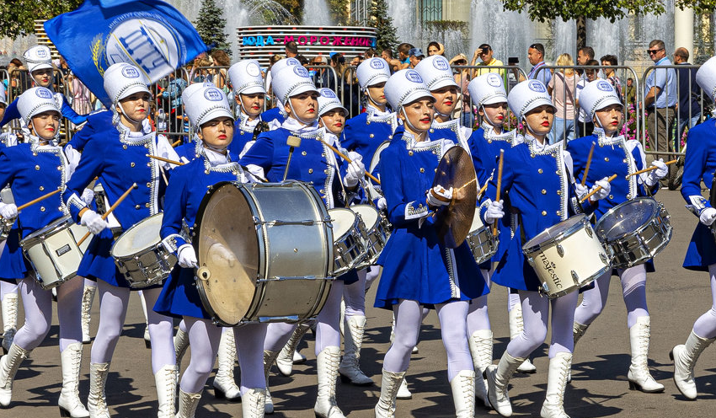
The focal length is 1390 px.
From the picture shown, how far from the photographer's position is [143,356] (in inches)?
398

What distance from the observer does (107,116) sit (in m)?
7.96

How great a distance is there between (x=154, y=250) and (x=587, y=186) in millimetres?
2969

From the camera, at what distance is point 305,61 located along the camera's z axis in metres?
20.7

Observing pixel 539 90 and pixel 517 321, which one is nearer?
pixel 539 90

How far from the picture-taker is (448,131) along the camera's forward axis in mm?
7522

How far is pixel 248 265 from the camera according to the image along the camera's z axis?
20.6 feet

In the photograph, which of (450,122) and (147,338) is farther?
(147,338)

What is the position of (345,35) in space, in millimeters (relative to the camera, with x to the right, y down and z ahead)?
(-207, -2945, 23679)

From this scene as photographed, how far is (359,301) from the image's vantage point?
29.1ft

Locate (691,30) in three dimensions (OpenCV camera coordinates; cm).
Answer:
(894, -478, 3710)

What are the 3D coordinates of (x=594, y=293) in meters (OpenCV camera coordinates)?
(1.47, 0.53, 8.63)

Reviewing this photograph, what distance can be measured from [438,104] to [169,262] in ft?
6.61

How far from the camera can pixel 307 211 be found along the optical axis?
249 inches

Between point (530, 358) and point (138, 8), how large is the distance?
6.45 metres

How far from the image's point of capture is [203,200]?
6.49 meters

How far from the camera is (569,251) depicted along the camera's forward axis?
7.23 metres

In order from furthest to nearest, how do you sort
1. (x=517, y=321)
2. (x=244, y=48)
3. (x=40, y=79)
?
(x=244, y=48) > (x=40, y=79) > (x=517, y=321)

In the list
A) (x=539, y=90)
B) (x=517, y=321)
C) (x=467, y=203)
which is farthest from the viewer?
(x=517, y=321)

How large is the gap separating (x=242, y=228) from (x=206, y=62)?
640 inches

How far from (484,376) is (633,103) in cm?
1101

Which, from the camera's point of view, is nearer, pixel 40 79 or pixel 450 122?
pixel 450 122

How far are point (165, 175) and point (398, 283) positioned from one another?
1.63m
